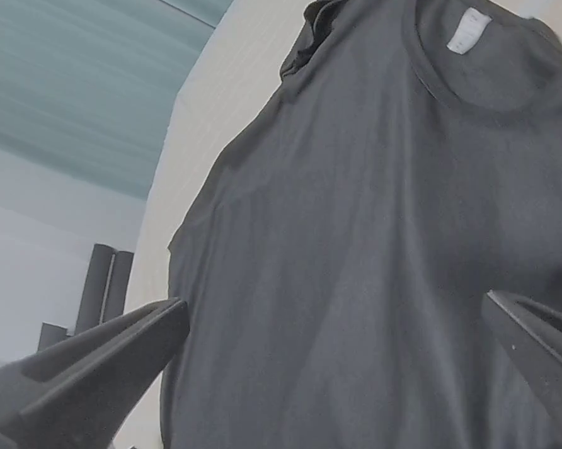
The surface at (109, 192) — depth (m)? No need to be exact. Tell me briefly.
I'd say 2.5 m.
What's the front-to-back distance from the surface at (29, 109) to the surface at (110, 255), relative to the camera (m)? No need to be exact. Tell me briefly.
Approximately 0.5 m.
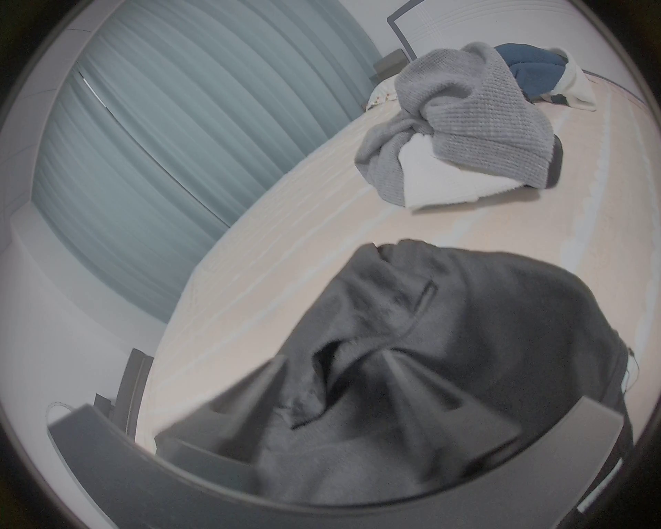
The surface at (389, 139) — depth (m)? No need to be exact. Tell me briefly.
I'd say 0.2 m.
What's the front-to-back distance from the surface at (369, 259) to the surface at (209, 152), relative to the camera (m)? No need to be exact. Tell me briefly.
Approximately 0.8 m.
